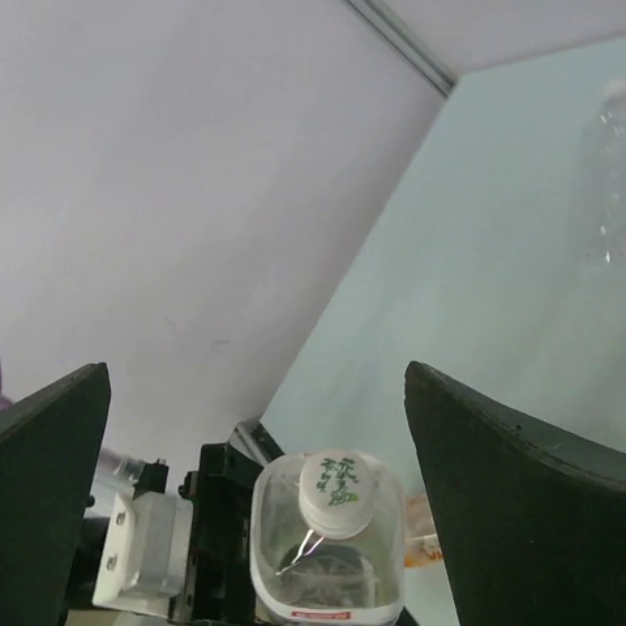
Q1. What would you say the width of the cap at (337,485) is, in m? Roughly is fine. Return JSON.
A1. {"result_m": 0.03}

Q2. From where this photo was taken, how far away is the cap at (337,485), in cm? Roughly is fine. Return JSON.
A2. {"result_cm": 22}

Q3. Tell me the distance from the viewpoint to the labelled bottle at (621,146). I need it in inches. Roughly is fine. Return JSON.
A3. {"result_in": 22}

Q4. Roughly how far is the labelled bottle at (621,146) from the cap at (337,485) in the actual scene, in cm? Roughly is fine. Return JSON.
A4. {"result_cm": 56}

